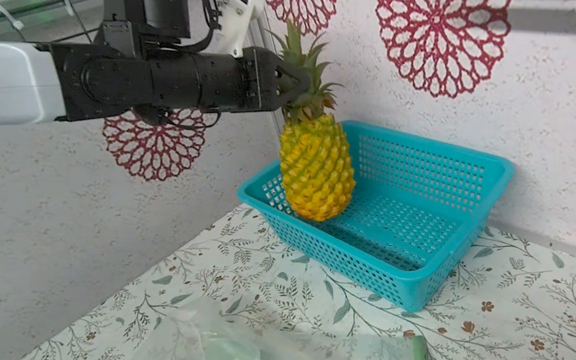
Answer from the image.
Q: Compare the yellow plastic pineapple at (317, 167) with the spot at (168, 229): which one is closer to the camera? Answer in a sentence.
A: Between the yellow plastic pineapple at (317, 167) and the spot at (168, 229), the one closer to the camera is the yellow plastic pineapple at (317, 167).
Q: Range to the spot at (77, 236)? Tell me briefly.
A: The spot at (77, 236) is at a depth of 73 cm.
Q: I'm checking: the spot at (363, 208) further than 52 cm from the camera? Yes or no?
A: yes
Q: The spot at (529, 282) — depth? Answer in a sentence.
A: The spot at (529, 282) lies at roughly 46 cm from the camera.
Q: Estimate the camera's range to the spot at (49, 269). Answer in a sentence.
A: The spot at (49, 269) appears at a camera distance of 71 cm.
